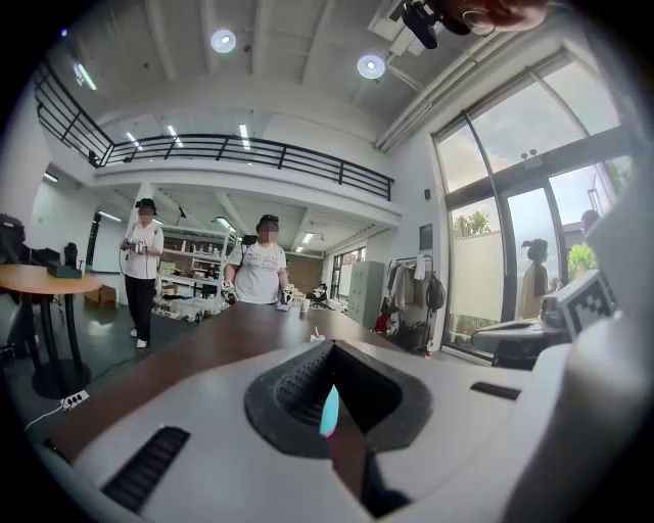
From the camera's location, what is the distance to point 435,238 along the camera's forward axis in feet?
7.325

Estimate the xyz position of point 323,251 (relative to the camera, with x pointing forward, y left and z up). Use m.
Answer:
(6.358, 0.235, 0.425)

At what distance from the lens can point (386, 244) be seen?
3444 millimetres

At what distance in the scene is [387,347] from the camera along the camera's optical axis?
559 mm

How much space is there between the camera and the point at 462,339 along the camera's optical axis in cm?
181.5

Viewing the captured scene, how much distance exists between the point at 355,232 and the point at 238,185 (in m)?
3.303

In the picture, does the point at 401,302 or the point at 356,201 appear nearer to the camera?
the point at 401,302

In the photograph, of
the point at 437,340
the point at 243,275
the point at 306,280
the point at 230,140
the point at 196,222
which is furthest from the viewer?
the point at 306,280

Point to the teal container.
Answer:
[329, 412]

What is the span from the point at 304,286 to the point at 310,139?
4939mm

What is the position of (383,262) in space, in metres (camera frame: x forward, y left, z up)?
(3.487, -1.276, 0.000)

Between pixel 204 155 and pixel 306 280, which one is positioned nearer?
pixel 204 155

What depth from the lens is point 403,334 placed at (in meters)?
2.213

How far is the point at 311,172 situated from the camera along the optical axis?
287.4 cm

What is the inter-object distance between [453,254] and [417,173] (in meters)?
1.805

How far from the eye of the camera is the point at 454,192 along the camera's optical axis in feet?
6.997

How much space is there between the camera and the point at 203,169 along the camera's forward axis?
6.696 feet

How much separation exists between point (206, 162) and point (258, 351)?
3.280m
